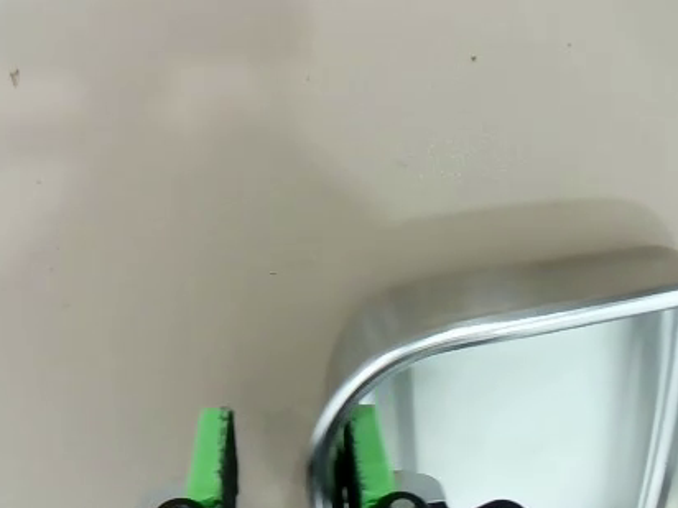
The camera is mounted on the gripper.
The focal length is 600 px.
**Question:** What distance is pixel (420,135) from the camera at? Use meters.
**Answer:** around 0.148 meters

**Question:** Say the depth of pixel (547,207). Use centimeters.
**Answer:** around 15.6 centimeters

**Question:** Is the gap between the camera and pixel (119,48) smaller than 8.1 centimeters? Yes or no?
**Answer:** no

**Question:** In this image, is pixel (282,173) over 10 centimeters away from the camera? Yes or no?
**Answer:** yes

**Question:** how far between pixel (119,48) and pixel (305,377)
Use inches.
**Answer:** around 4.0 inches

